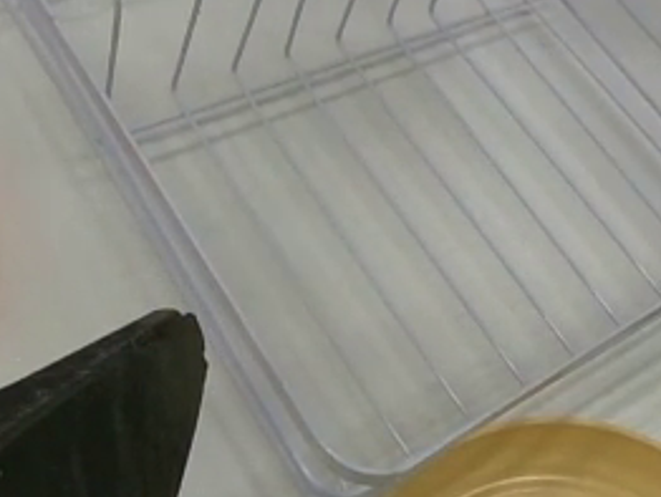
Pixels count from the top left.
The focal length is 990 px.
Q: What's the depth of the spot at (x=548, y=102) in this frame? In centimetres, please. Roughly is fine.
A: Around 53 cm.
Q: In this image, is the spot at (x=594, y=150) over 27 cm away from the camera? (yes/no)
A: Yes.
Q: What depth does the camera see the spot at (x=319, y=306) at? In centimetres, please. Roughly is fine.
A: Around 45 cm.
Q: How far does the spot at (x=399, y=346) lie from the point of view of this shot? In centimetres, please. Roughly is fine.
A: Around 44 cm.
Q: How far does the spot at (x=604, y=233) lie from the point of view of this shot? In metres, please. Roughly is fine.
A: Around 0.49 m.
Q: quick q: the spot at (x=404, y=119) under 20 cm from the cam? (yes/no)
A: No.
